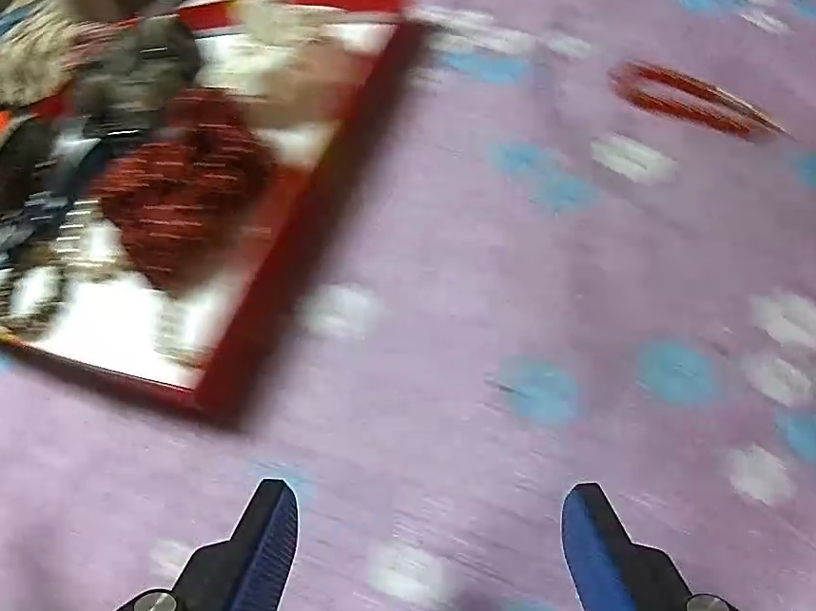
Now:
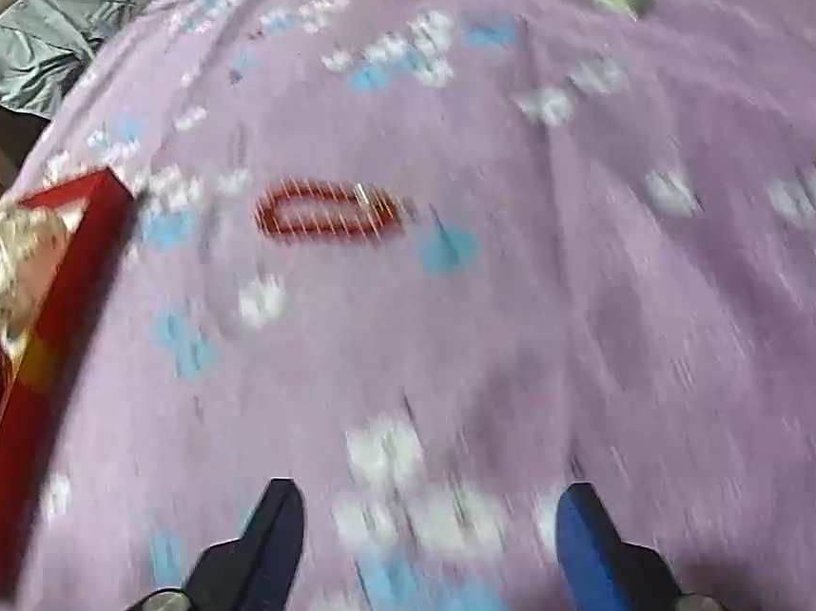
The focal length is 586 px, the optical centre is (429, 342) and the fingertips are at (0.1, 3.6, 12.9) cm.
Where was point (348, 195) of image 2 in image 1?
[712, 94]
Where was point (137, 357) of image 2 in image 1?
[474, 179]
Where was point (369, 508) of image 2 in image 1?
[783, 370]
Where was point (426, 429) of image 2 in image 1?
out of view
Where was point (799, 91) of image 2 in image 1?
out of view
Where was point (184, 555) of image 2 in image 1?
[576, 392]
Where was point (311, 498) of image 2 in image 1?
[724, 352]
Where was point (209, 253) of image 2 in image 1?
[554, 101]
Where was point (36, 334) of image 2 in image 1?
[342, 123]
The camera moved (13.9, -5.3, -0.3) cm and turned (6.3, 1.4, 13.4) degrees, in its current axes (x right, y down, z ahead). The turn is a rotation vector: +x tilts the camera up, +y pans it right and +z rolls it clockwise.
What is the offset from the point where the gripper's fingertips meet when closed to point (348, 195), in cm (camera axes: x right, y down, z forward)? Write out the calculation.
Same point in image 1: (712, 94)
Lens distortion: too large to triangulate
Estimated depth ≈ 26.1 cm
Right of the camera ≈ -3.7 cm
Down from the camera ≈ -6.7 cm
Offset = (right, down, depth) - fingertips = (-3.7, -6.7, 26.1) - (0.1, 3.6, 12.9) = (-3.8, -10.3, 13.2) cm
Is that point where the fingertips would close? no
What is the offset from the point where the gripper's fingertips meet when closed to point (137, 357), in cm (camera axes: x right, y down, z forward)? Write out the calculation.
Same point in image 1: (474, 179)
Lens distortion: too large to triangulate
Estimated depth ≈ 25.8 cm
Right of the camera ≈ -14.1 cm
Down from the camera ≈ 0.7 cm
Offset = (right, down, depth) - fingertips = (-14.1, 0.7, 25.8) - (0.1, 3.6, 12.9) = (-14.2, -2.9, 12.9) cm
Is that point where the fingertips would close? no
